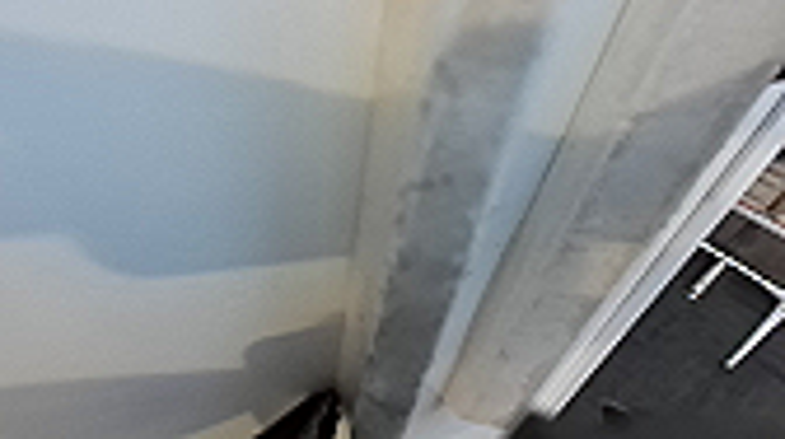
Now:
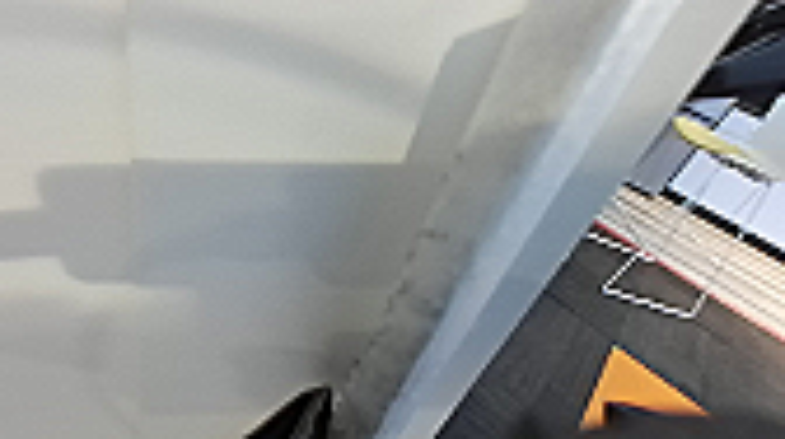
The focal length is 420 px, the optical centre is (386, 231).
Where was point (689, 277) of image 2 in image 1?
out of view
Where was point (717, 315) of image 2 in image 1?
out of view
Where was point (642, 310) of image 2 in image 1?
out of view
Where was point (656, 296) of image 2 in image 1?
out of view
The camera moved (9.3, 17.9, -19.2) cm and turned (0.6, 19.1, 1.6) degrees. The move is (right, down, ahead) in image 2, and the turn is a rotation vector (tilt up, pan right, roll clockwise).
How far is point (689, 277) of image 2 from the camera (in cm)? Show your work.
Same point in image 1: out of view, so can't triangulate
Estimated depth ≈ 238.0 cm
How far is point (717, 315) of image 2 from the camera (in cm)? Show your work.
Same point in image 1: out of view, so can't triangulate
Estimated depth ≈ 221.6 cm
